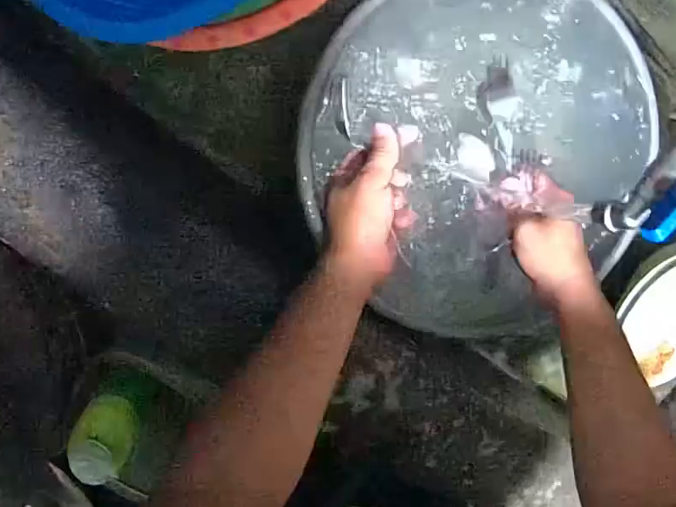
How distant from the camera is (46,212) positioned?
38.8cm

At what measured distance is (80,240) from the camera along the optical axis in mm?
402

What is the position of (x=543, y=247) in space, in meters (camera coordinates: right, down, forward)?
(0.175, -0.003, 0.424)

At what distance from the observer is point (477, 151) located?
47.1cm

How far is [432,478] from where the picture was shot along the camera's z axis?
531 millimetres

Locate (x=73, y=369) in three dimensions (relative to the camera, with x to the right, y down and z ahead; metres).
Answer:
(-0.244, 0.109, 0.428)

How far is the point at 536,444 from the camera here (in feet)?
1.882

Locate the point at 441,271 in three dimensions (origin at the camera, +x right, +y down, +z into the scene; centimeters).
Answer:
(9.9, 1.8, 49.7)

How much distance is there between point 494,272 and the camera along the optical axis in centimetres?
51.9

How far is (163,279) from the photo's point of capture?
1.426 ft

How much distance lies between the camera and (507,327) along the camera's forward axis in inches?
20.98

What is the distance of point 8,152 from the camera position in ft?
1.208
